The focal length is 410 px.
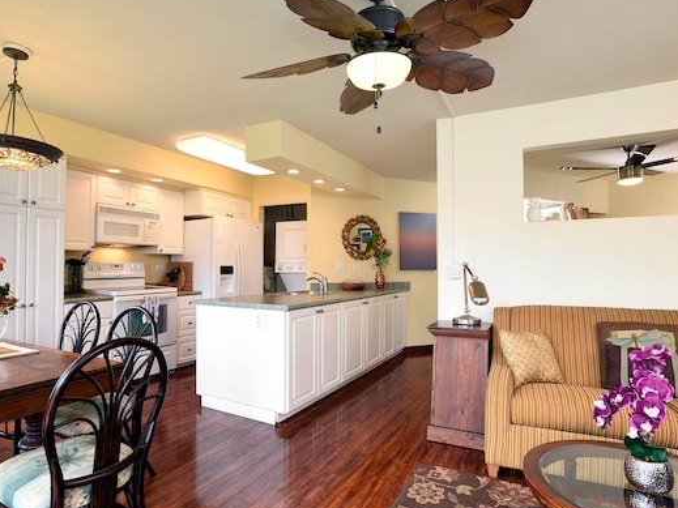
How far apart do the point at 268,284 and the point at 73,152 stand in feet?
10.5

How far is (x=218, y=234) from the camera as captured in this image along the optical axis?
16.1 feet

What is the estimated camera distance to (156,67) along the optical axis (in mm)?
2554

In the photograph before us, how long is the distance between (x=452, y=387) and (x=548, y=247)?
4.40ft

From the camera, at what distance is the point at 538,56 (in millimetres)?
2579

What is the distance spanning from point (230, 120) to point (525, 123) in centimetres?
239

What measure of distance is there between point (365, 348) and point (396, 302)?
3.78 ft

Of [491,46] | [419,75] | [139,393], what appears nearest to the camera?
[139,393]

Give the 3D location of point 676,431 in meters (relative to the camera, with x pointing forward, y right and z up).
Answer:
(2.17, 1.68, -0.89)

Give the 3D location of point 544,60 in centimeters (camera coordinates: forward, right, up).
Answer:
(263, 124, 118)

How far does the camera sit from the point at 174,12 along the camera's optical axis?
6.60 ft

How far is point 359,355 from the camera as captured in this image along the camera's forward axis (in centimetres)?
426

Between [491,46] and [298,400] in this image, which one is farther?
[298,400]

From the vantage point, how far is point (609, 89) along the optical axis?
3087 millimetres

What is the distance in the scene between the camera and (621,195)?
503 centimetres

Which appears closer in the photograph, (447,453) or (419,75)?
(419,75)

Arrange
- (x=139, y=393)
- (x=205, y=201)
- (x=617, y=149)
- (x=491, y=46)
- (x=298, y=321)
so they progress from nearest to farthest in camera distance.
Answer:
(x=139, y=393)
(x=491, y=46)
(x=298, y=321)
(x=617, y=149)
(x=205, y=201)

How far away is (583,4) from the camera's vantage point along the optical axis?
2.08 metres

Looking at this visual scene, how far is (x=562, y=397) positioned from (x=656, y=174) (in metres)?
2.81

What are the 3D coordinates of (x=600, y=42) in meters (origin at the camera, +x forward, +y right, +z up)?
(2.43, 1.45, 1.18)

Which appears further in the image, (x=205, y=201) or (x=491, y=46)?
(x=205, y=201)

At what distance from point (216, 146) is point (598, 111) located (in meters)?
3.28

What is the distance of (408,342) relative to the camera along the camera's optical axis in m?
5.92
